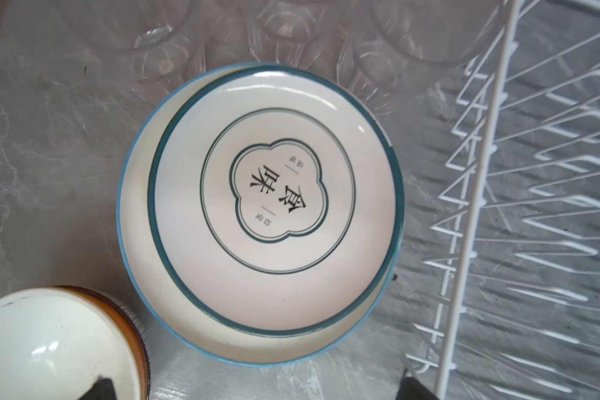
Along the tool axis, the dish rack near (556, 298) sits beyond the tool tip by 140 mm.
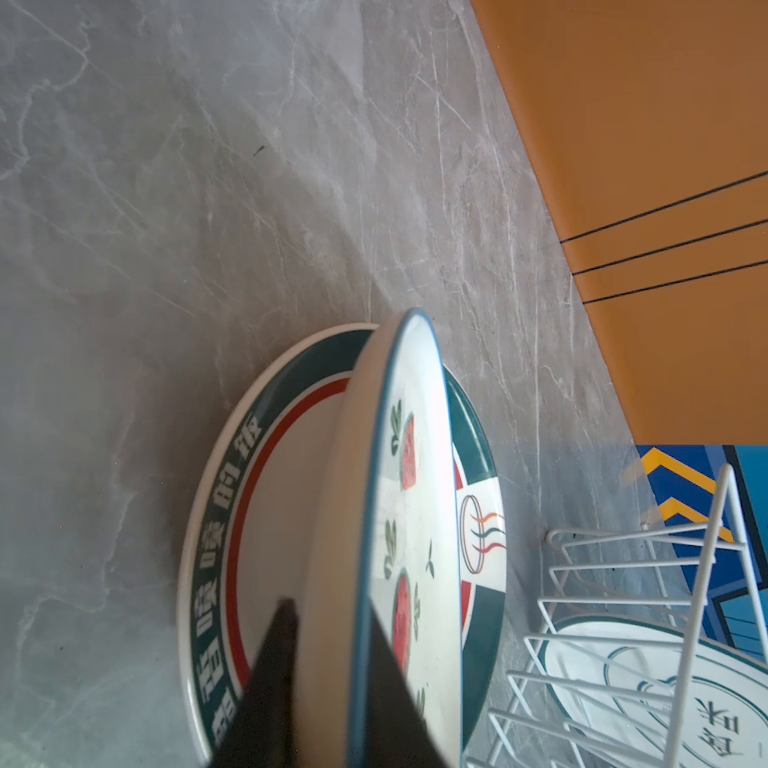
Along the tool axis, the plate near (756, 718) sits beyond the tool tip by 67 mm.
